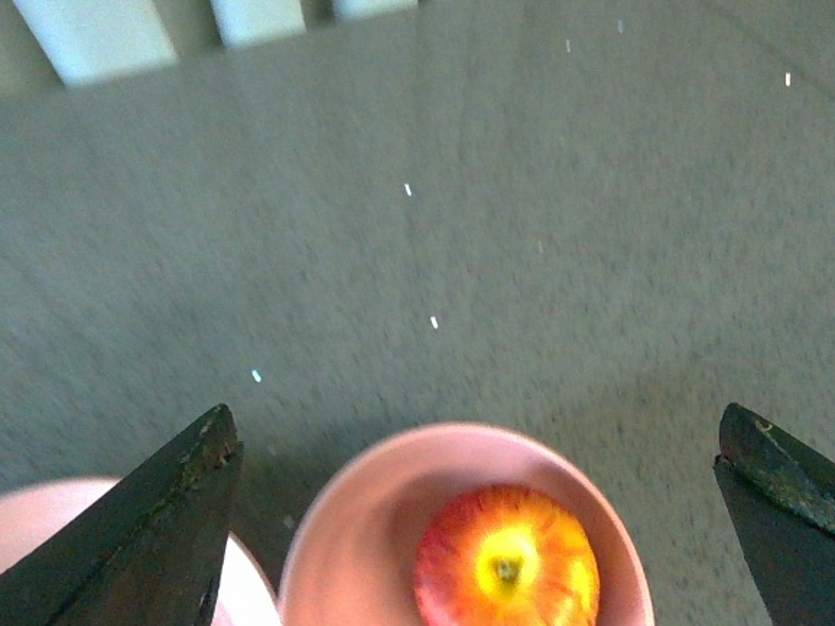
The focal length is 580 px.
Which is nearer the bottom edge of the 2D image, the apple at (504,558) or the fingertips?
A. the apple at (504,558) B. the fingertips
A. the apple at (504,558)
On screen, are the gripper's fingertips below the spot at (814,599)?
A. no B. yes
A. no
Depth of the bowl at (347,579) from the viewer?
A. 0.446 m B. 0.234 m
B. 0.234 m
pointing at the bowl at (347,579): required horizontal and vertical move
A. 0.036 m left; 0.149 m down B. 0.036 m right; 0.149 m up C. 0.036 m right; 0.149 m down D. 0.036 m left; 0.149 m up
A. 0.036 m left; 0.149 m down
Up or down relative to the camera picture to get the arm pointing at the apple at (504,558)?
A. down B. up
A. down
